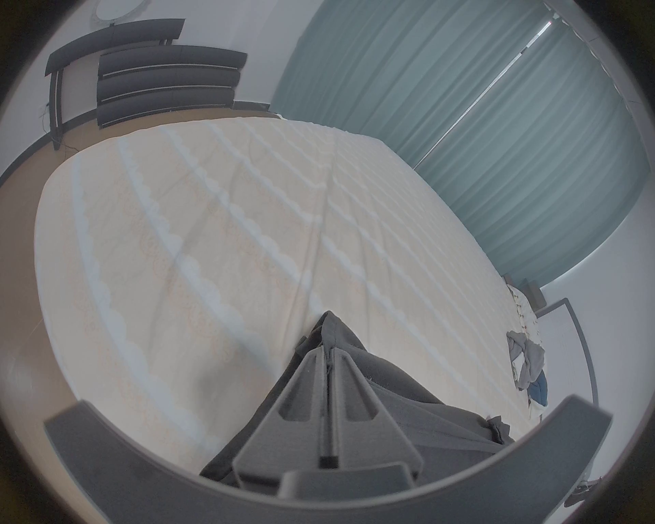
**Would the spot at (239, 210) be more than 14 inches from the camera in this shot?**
No.

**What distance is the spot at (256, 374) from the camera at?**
The spot at (256, 374) sits about 11.4 centimeters away.

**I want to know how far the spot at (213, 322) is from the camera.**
Depth: 11.8 centimeters.

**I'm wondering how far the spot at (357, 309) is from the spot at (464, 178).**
They're about 154.0 centimeters apart.

